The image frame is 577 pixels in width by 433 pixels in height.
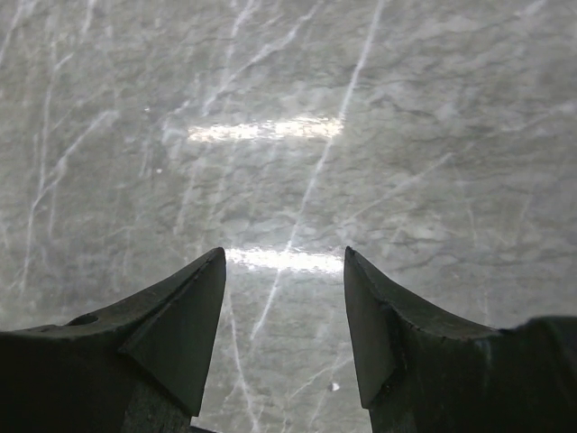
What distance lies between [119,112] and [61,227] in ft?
0.477

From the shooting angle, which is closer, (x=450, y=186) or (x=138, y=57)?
(x=450, y=186)

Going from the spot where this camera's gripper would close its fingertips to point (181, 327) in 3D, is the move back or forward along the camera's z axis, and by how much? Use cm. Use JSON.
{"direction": "back", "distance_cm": 5.3}

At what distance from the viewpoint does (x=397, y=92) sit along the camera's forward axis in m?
0.252

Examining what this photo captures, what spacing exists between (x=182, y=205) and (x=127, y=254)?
0.085 metres

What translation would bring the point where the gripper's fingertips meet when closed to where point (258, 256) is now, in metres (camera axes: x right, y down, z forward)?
(-0.027, 0.017, 0.155)

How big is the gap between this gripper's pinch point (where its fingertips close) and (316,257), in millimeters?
141

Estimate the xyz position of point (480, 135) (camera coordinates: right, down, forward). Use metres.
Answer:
(0.126, -0.054, 0.239)

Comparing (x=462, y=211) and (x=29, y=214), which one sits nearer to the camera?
(x=462, y=211)

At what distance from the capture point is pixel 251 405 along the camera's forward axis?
0.327 meters

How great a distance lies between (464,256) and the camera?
0.827 feet

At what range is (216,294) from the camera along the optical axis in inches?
5.42

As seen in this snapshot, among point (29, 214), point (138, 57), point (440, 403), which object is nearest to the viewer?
point (440, 403)

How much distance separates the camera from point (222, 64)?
0.292m

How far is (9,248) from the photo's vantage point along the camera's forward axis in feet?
1.331

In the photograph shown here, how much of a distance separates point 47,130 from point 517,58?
1.388 ft

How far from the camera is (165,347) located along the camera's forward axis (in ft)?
0.279

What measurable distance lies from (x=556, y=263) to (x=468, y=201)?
0.228ft

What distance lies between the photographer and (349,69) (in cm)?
26.0

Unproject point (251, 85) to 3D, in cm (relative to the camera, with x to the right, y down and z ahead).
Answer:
(-3.6, -10.5, 28.6)

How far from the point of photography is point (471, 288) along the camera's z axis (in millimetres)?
253

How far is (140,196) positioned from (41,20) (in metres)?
0.203

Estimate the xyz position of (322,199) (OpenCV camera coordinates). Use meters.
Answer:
(0.021, -0.012, 0.280)

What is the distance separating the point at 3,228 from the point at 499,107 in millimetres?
511

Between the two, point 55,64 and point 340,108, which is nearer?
point 340,108

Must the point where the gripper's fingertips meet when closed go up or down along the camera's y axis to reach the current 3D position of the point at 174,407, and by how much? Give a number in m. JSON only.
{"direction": "down", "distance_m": 0.031}

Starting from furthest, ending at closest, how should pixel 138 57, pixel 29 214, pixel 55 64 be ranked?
1. pixel 29 214
2. pixel 55 64
3. pixel 138 57
